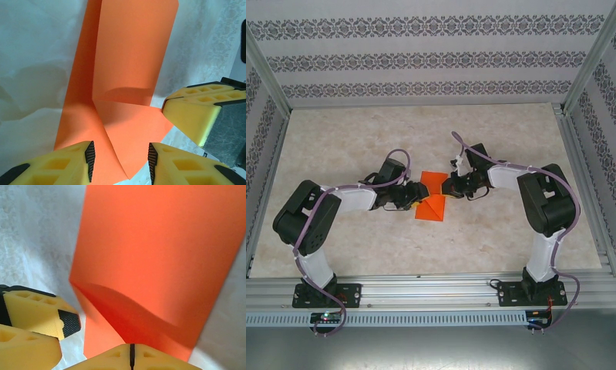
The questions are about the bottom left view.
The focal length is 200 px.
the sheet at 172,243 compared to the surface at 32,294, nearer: The sheet at 172,243
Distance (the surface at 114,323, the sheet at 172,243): 78mm
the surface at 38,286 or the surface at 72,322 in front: The surface at 72,322
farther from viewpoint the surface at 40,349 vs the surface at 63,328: The surface at 63,328
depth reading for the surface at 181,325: 98mm
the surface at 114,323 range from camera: 145mm
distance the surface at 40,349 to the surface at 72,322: 45mm
